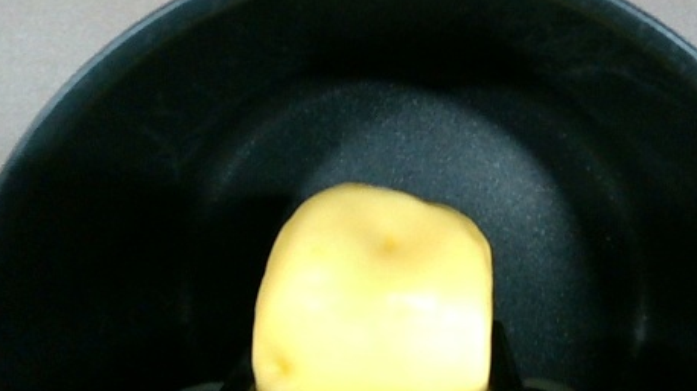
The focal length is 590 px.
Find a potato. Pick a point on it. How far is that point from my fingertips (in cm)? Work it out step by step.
Where the fingertips would meet: pixel (381, 350), depth ≈ 16.4 cm
Potato: pixel (372, 346), depth ≈ 12.3 cm
Ahead = object depth - fingertip depth = 12.3 - 16.4 = -4.1 cm
Right of the fingertips ≈ 0.1 cm
Down from the fingertips ≈ -1.6 cm
Total distance = √(ahead² + right² + down²) = √((-4.1)² + 0.1² + (-1.6)²) = 4.4 cm
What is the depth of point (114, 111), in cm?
12.0
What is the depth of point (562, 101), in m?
0.177
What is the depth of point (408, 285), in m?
0.126
